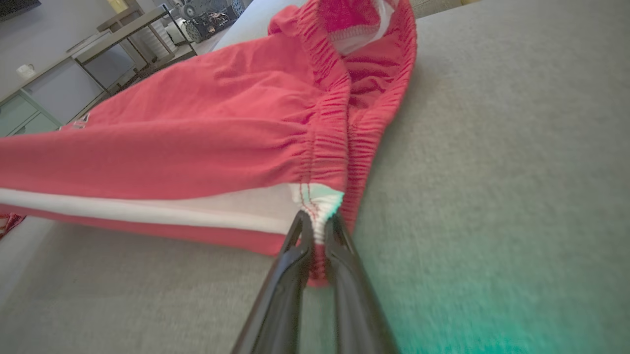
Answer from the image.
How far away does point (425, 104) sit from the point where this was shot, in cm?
13.7 cm or so.

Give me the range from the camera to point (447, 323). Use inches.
3.0 in.

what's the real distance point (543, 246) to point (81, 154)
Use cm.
Somewhere around 21.2 cm.

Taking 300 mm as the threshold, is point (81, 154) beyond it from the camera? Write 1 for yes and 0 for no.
0

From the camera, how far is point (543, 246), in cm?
Approximately 7.9 cm.

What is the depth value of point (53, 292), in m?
Somewhere near 0.158 m.

